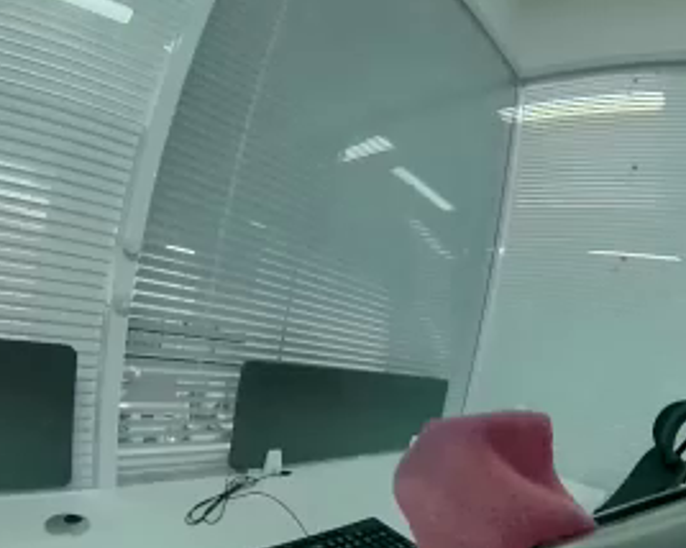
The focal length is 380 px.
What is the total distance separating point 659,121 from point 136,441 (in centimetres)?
188.0

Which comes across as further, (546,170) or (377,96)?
(546,170)

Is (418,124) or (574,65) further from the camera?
(574,65)

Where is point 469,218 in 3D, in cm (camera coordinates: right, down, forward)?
(45.4, -21.2, 140.8)

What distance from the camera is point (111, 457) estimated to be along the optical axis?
1.887 feet

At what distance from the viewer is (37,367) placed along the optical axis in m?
0.495

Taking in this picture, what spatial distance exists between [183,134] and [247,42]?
0.268 metres

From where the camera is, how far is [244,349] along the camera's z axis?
0.797 metres

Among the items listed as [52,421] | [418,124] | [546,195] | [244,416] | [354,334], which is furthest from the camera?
[546,195]

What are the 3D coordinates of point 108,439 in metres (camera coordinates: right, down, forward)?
(-0.416, 0.262, 0.578)

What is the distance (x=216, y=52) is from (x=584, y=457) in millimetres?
1522

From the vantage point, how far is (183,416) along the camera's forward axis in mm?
693

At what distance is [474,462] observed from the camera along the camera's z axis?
0.381 feet

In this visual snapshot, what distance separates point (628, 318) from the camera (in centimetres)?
111.6

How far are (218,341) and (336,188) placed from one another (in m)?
0.469

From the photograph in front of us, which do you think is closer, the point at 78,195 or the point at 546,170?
the point at 78,195

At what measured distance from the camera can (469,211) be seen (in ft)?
4.609

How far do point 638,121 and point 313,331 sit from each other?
1.433 meters

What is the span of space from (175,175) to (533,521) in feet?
2.530

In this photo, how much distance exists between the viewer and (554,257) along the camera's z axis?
1.357m

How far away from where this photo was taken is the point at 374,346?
41.89 inches

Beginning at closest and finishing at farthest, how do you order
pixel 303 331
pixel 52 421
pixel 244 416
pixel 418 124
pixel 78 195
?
pixel 52 421
pixel 78 195
pixel 244 416
pixel 303 331
pixel 418 124

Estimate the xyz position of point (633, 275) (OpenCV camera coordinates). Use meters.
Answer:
(0.976, -0.051, 1.147)
